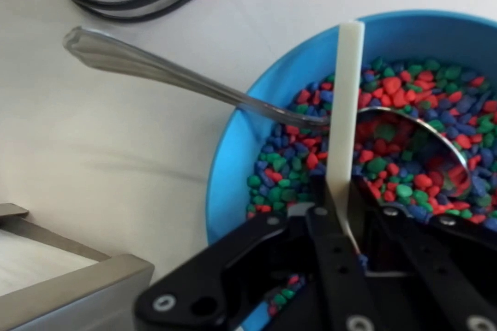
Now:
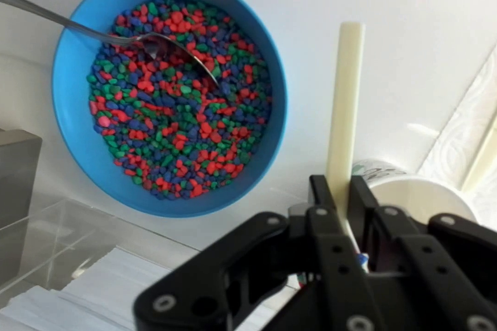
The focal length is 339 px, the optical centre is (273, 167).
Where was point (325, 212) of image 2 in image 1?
on the gripper
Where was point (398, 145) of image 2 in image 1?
out of view
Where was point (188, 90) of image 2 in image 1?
[408, 192]
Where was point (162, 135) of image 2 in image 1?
hidden
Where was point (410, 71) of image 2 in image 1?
out of view
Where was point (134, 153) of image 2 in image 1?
hidden
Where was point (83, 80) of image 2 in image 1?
[242, 184]
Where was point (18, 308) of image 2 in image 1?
out of view
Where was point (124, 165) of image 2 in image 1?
hidden
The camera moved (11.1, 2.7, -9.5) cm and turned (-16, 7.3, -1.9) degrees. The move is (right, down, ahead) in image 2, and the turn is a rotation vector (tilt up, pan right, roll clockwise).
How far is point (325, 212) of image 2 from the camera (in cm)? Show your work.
In image 1: it moves with the camera, so can't triangulate
Depth ≈ 12.7 cm
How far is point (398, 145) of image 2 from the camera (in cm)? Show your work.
In image 1: out of view, so can't triangulate
Depth ≈ 29.8 cm
